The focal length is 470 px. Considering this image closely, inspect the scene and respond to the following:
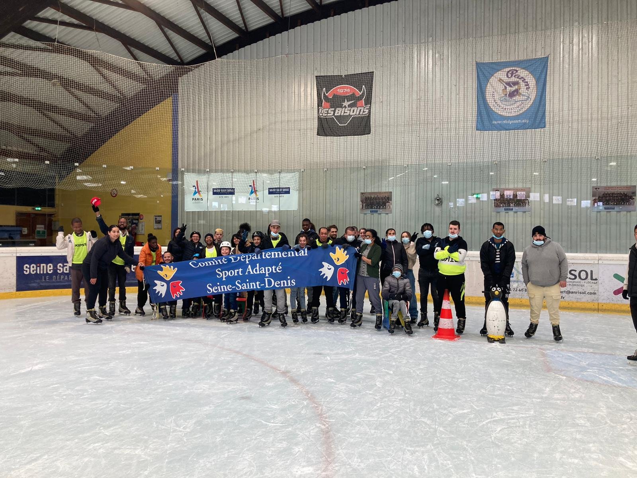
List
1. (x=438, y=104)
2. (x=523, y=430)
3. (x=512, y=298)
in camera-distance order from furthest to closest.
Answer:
(x=438, y=104) > (x=512, y=298) > (x=523, y=430)

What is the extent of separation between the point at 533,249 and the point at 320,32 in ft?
31.9

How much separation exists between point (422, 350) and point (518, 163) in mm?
6711

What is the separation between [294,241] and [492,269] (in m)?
6.36

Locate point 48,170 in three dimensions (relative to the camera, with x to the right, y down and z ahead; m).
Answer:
(-6.48, -1.65, 11.25)

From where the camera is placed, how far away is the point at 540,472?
254 centimetres

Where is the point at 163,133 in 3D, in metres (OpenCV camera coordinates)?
(-4.28, -2.90, 12.91)

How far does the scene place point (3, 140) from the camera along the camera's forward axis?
436 inches

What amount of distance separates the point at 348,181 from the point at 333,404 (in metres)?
8.31

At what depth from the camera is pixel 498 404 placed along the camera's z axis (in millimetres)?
3596

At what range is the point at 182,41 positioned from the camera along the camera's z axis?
13164mm

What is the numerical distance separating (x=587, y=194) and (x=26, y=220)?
12.5 meters

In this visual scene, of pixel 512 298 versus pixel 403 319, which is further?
pixel 512 298

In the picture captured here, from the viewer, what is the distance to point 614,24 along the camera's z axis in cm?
1020

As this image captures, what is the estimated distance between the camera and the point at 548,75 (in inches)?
424

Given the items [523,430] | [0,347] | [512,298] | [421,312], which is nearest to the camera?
[523,430]

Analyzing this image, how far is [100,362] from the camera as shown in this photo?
4773 mm

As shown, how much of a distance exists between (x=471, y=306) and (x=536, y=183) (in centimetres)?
334

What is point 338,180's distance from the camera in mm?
11461

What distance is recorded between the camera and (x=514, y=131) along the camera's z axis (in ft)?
34.9

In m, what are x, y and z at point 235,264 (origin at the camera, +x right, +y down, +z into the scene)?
(-1.28, 0.39, 7.17)

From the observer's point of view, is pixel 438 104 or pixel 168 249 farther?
pixel 438 104
